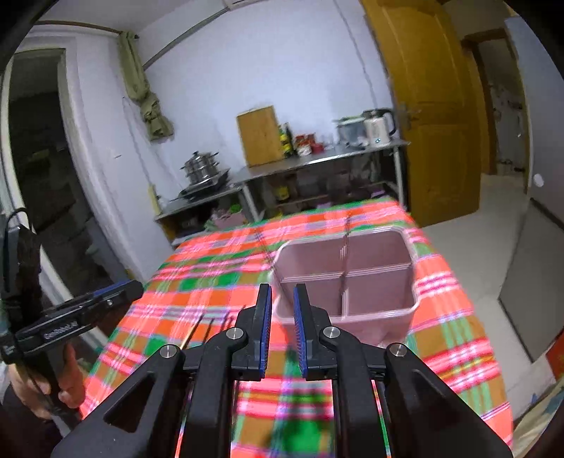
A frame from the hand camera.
Estimate the distance from the camera to the pink holder @ (x=381, y=278). No need to be exact. Reply in plain English. About 20 cm from the camera.
Compare the spot at (x=426, y=122) with the spot at (x=312, y=236): which one is closer to the camera? Reply in plain English. The spot at (x=312, y=236) is the nearer one.
Which sits closer to the camera, the spot at (x=310, y=265) or the spot at (x=442, y=248), in this frame? Reply in plain English. The spot at (x=310, y=265) is the nearer one.
Need depth of the spot at (x=154, y=110) from the camera. No need to be exact. Reply in plain English. That's 133 cm.
